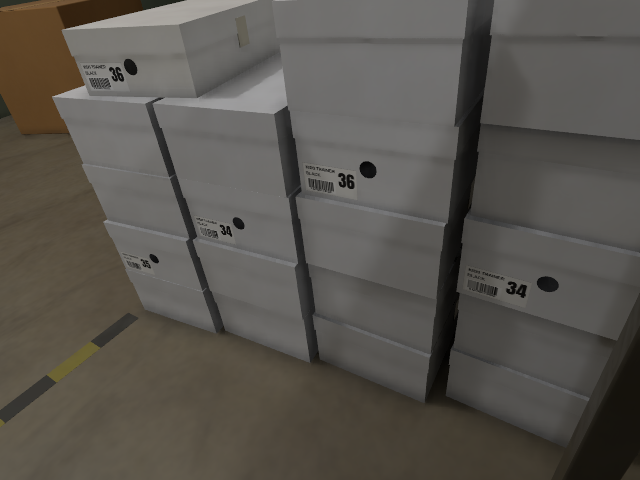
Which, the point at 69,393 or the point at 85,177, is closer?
the point at 69,393

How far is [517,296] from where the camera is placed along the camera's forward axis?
1.615 feet

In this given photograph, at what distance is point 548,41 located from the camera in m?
0.342

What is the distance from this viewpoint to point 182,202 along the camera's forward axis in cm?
66.4

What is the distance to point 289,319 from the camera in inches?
27.37

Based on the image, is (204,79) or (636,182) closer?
(636,182)

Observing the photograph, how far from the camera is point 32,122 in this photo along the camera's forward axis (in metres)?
1.907

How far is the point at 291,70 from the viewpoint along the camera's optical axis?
458 millimetres

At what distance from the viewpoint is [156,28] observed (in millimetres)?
525

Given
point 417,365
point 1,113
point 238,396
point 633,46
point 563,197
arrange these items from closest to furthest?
point 633,46
point 563,197
point 417,365
point 238,396
point 1,113

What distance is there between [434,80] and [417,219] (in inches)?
6.08

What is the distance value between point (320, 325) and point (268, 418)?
166mm

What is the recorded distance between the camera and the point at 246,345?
78.8 centimetres

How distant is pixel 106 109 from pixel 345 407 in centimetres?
57.7

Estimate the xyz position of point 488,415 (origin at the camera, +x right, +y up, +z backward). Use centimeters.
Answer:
(25.5, -26.6, -63.3)

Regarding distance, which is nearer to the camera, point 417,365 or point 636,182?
point 636,182

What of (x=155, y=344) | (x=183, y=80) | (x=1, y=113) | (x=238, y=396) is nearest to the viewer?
(x=183, y=80)

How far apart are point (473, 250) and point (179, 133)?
414mm

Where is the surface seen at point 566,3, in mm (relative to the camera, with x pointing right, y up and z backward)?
(190, 182, -322)

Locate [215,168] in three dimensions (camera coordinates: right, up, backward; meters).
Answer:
(-0.145, 0.099, -0.580)

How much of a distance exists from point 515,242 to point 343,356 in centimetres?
35.9

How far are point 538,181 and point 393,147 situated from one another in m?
0.148

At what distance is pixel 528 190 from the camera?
426mm
